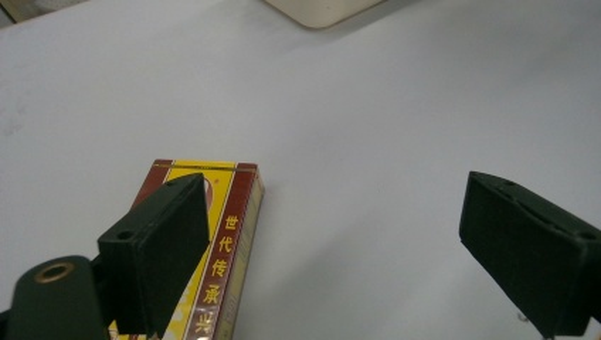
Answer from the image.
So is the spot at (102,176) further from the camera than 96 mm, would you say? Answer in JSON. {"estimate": true}
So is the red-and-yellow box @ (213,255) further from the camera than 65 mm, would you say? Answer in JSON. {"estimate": true}
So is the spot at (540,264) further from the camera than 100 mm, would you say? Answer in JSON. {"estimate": false}
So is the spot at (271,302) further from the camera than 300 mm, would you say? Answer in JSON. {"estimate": false}
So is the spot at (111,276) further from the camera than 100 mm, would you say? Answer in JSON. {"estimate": false}
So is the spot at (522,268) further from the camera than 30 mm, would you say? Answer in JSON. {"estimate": true}
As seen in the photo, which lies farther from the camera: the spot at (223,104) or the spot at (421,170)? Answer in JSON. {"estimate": "spot at (223,104)"}
